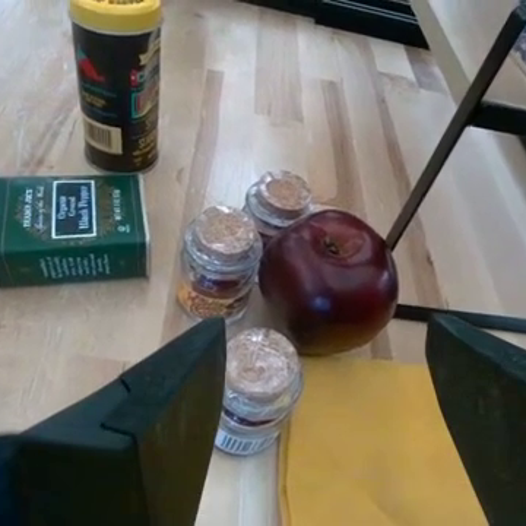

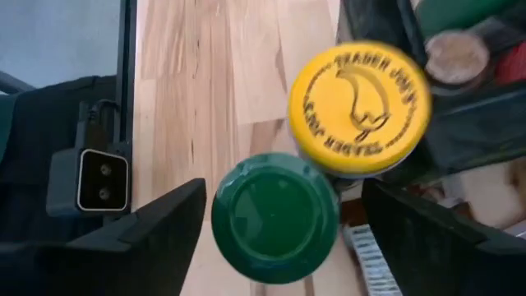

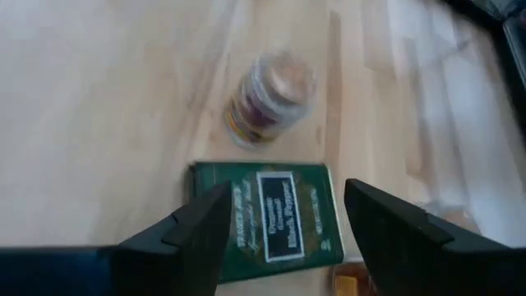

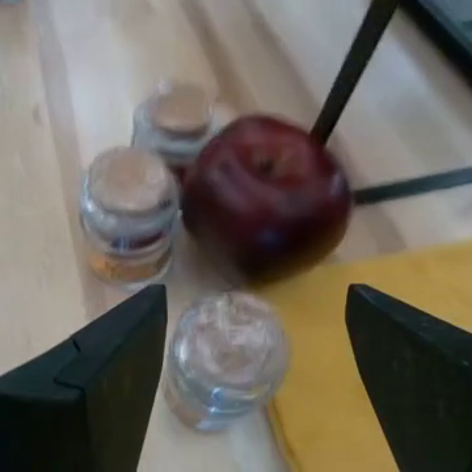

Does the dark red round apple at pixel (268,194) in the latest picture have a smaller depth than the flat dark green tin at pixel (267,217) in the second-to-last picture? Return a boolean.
False
